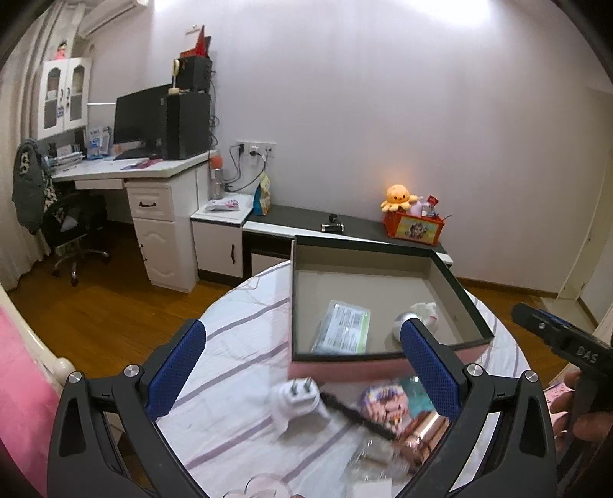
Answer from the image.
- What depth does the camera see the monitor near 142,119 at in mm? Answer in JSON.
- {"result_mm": 1069}
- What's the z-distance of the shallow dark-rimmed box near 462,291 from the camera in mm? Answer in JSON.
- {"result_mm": 319}
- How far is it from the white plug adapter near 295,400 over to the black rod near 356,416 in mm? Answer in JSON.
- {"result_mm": 72}
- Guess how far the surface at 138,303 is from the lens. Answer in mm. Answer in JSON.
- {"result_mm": 1111}
